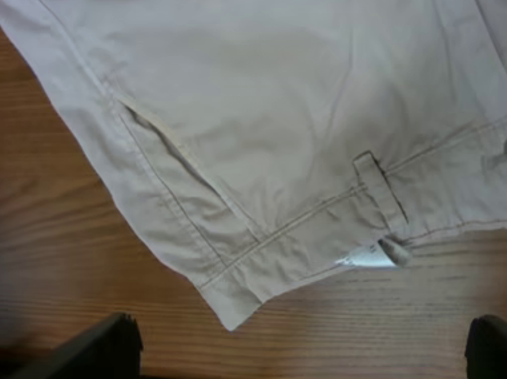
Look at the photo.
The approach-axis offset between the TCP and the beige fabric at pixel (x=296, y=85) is 21.6 centimetres.
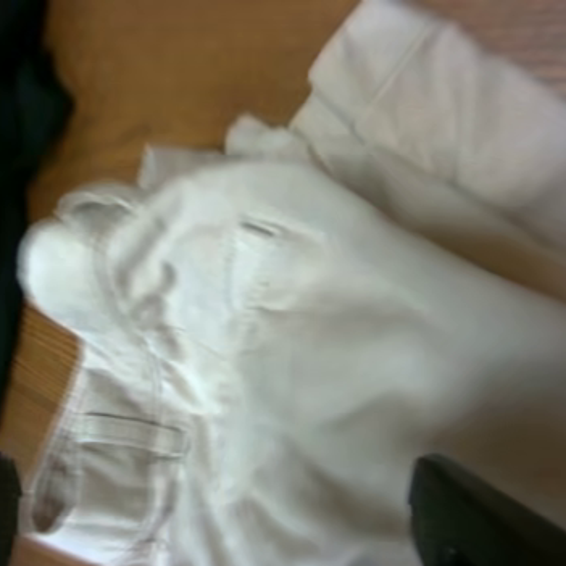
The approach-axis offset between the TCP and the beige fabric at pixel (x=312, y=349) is 7.2 centimetres.
